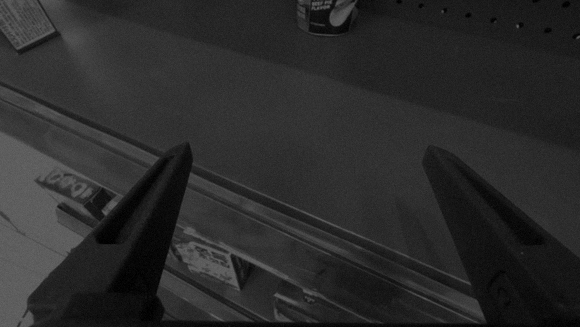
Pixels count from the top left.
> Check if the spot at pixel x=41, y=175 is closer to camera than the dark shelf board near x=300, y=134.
No.
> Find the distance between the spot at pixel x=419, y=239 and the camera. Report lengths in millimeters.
175 millimetres.
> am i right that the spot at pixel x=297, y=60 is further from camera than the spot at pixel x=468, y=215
Yes.
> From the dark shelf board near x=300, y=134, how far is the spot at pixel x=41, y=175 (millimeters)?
620 millimetres.
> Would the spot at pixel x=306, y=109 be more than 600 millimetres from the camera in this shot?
No.
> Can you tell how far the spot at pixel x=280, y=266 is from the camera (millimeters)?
197 millimetres.
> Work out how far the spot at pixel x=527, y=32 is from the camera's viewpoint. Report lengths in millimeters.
312 millimetres.
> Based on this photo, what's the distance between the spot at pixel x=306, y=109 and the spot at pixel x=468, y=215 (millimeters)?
170 millimetres.
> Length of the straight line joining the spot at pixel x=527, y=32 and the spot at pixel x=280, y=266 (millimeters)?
344 millimetres.
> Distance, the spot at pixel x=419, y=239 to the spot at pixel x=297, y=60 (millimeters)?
198 millimetres.
